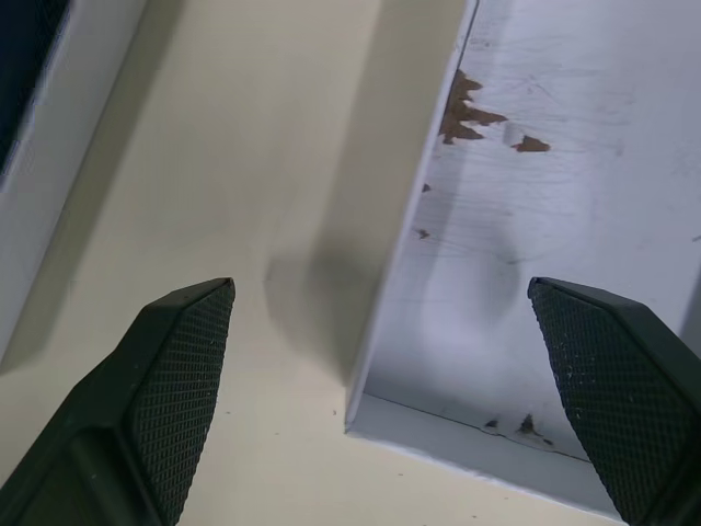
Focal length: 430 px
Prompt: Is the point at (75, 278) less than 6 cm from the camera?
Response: No.

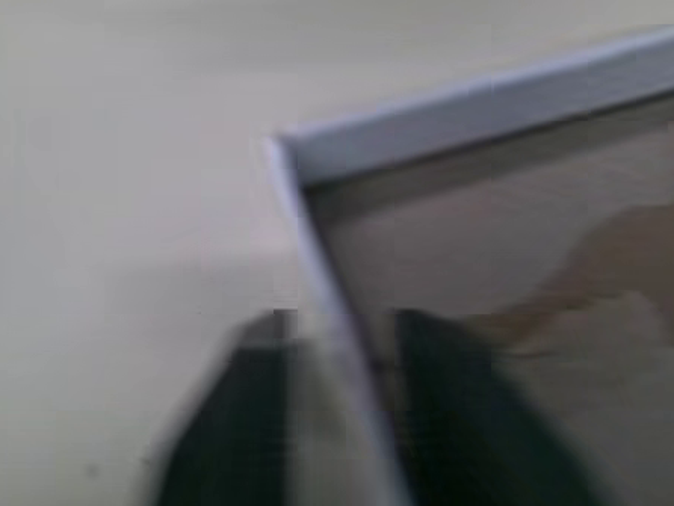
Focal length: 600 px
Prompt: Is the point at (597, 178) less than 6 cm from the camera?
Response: No.

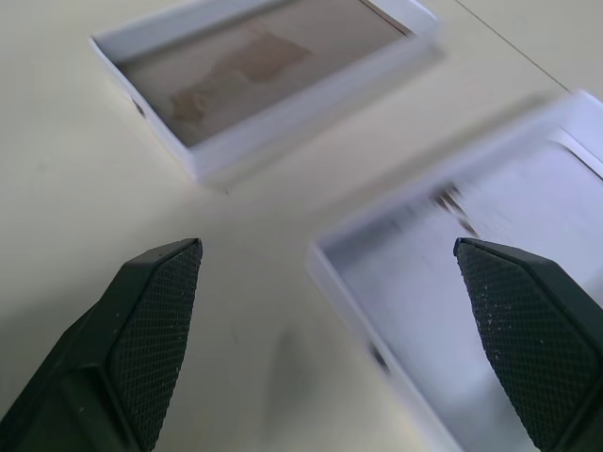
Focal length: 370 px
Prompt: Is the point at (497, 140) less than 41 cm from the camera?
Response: Yes.

